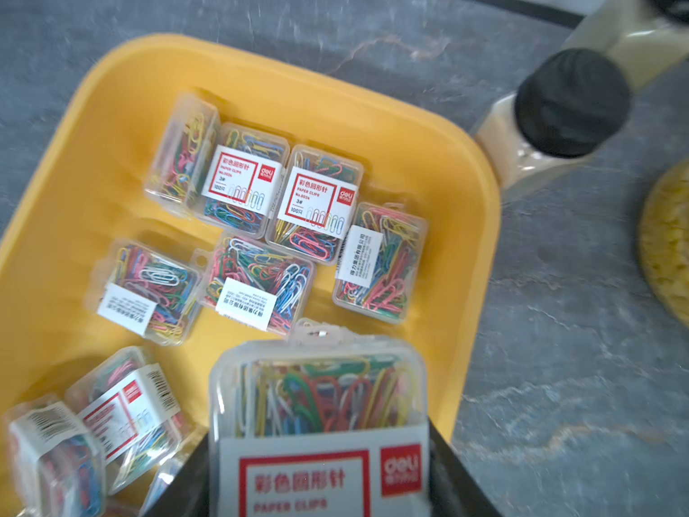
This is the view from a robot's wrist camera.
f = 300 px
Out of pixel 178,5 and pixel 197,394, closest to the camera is pixel 197,394.
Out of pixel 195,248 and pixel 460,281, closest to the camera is pixel 460,281.
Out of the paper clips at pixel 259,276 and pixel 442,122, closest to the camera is pixel 442,122.
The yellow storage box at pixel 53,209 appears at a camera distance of 165 mm.
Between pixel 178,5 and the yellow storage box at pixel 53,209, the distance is 206 mm.
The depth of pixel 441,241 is 204 mm.
